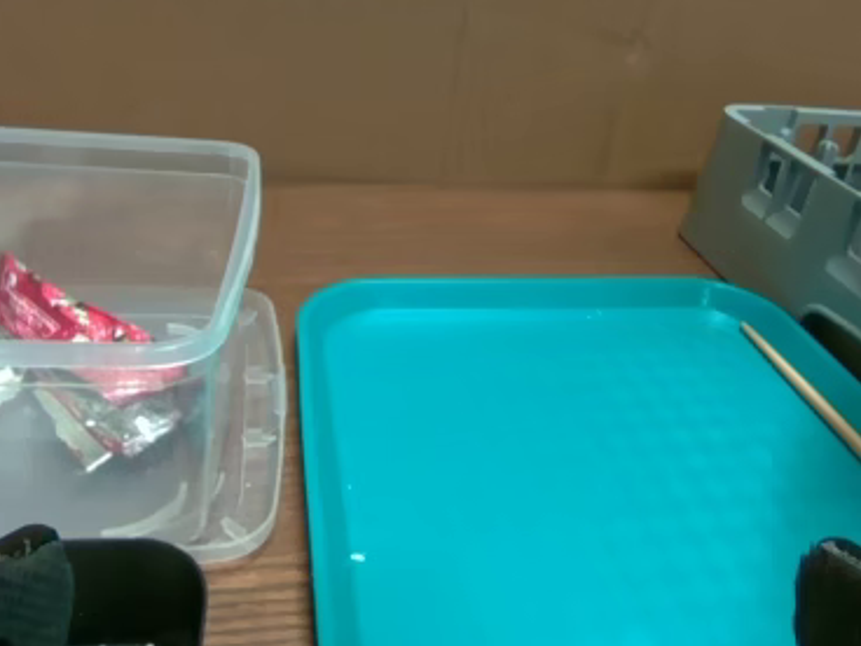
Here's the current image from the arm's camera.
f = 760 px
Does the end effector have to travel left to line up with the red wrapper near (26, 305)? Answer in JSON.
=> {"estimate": true}
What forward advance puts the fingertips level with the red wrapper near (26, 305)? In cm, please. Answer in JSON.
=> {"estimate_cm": 25.7}
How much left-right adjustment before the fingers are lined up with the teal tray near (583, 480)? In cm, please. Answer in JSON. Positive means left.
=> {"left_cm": -6.6}
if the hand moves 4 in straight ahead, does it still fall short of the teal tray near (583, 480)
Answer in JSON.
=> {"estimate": true}
